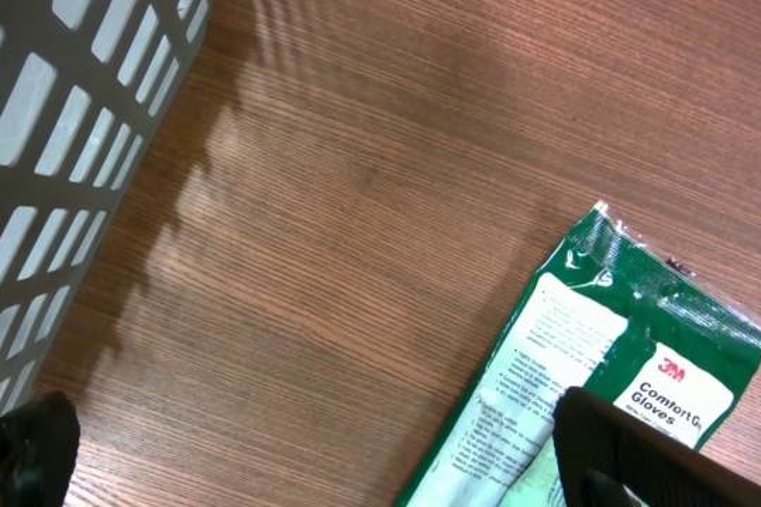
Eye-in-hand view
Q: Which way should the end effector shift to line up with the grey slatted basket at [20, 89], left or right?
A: Left
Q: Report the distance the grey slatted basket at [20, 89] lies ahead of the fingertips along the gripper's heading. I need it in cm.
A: 3.6 cm
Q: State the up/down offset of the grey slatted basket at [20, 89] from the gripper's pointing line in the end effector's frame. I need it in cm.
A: Up by 6.1 cm
